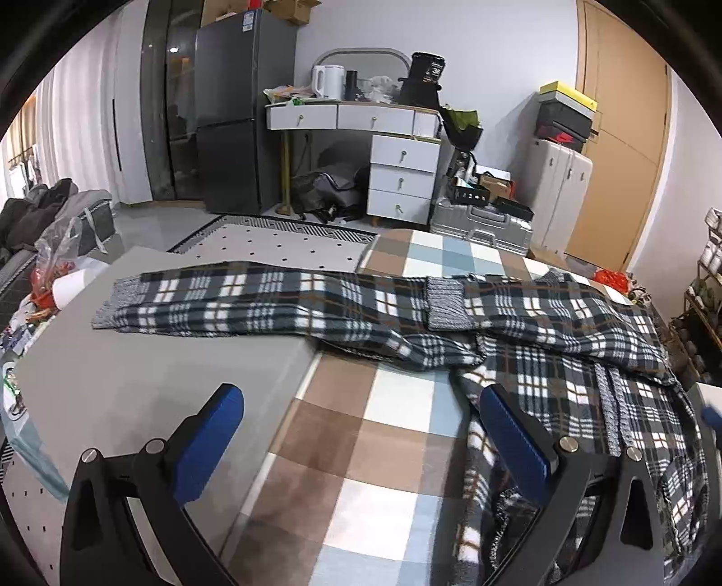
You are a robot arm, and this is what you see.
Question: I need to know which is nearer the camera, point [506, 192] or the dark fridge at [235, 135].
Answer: Point [506, 192]

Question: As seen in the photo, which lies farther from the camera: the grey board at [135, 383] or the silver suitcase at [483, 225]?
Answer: The silver suitcase

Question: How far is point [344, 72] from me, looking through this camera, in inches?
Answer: 40.8 in

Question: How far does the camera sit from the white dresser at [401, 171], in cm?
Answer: 128.4 cm

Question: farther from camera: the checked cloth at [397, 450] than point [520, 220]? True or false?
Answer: False

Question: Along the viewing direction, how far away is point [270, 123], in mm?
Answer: 1237 mm

